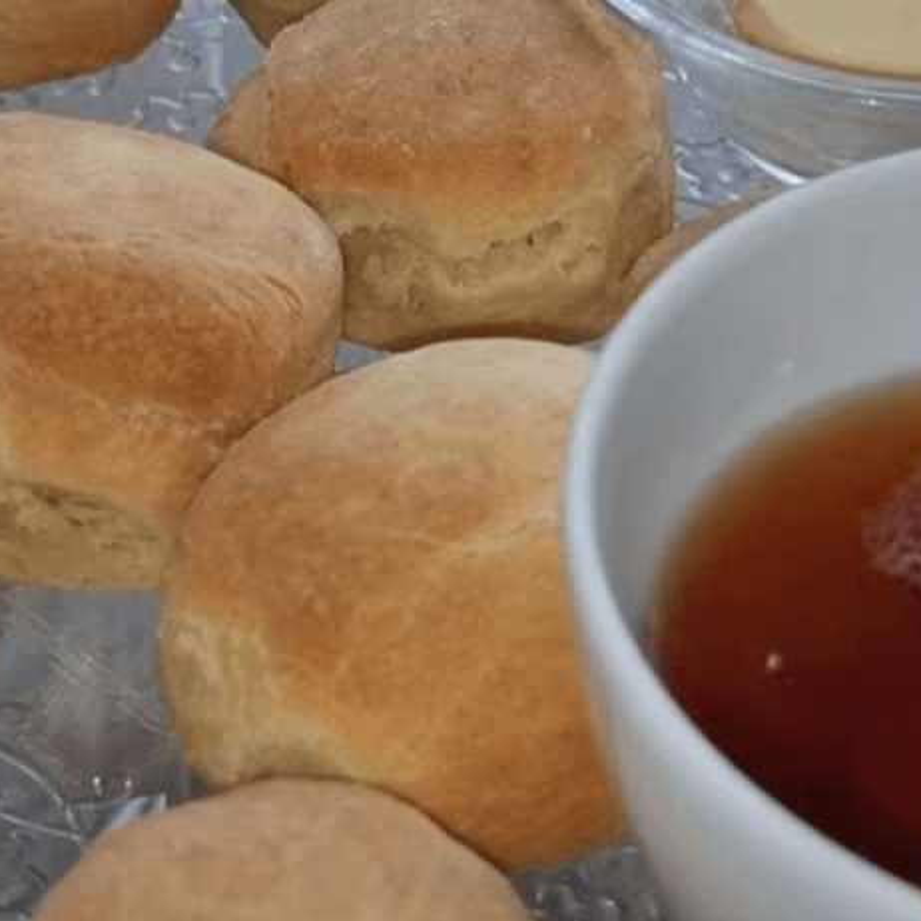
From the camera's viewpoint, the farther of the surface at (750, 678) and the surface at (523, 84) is the surface at (523, 84).
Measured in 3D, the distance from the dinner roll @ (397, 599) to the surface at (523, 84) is 87 millimeters.
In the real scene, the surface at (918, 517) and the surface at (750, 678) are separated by 29 millimeters, point to point.
